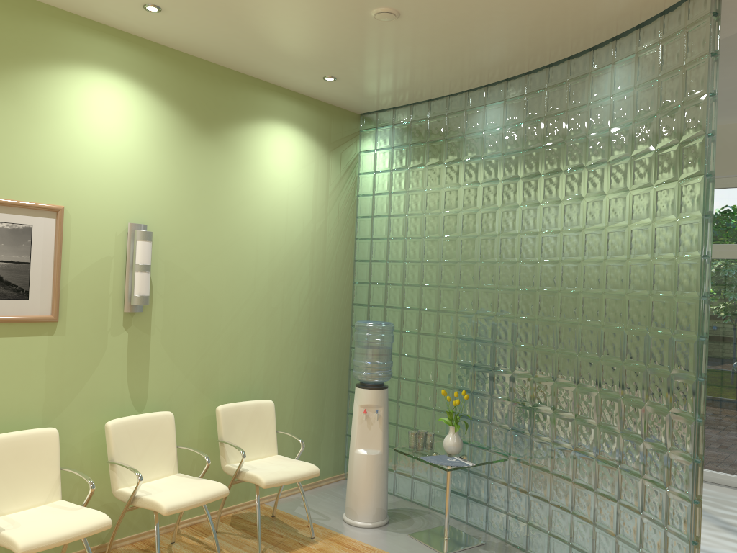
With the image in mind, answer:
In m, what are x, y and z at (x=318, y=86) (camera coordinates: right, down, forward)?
(-0.40, -1.52, 5.10)

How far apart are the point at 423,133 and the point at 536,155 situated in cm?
121

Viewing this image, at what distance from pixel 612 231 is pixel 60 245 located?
3305mm

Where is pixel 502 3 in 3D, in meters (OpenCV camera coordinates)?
(0.73, -1.49, 3.47)

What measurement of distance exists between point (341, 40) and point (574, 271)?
2.11 metres

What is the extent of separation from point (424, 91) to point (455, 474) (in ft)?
9.96

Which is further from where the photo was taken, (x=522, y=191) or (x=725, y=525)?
(x=725, y=525)

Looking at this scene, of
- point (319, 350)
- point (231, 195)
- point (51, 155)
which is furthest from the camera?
point (319, 350)

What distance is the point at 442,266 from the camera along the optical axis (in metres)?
5.16

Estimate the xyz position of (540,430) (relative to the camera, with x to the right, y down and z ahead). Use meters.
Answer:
(1.16, 1.04, 4.32)

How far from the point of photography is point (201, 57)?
454cm

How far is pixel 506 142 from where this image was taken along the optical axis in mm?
4714

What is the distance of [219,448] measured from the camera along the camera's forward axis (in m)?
4.51

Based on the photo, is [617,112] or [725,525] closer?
[617,112]

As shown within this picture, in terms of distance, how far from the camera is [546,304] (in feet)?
14.2

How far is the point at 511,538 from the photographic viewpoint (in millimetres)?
4506

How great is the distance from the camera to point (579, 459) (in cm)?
400

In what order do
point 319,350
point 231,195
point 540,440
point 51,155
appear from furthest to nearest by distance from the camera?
1. point 319,350
2. point 231,195
3. point 540,440
4. point 51,155

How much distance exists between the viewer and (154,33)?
4132mm

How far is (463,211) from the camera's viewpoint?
5.02 meters

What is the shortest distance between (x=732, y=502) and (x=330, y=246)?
422 centimetres

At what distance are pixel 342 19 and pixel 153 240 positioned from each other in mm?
1903

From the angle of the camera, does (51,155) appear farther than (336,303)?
No
